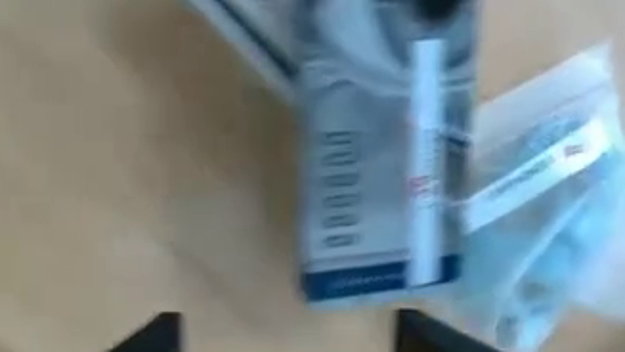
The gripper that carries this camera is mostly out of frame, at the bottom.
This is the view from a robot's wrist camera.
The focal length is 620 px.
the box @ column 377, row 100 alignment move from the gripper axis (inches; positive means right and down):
(1.1, -1.2)
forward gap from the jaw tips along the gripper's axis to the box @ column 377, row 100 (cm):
7.8
